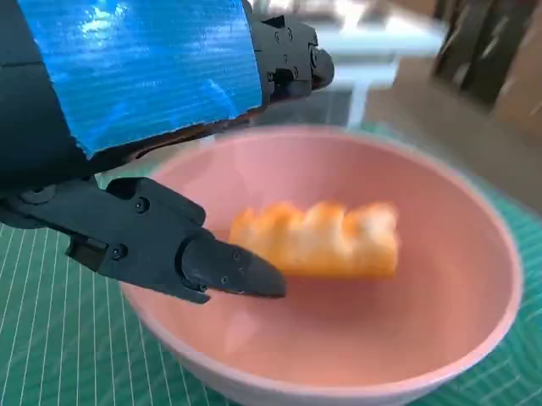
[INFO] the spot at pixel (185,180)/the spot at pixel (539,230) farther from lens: The spot at pixel (539,230).
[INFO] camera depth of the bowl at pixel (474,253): 171 mm.
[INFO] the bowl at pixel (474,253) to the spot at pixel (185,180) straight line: 168 mm.
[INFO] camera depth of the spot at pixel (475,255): 169 mm.
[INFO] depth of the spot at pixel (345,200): 244 mm.
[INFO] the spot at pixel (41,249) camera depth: 281 mm.
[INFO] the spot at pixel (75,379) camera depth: 194 mm.
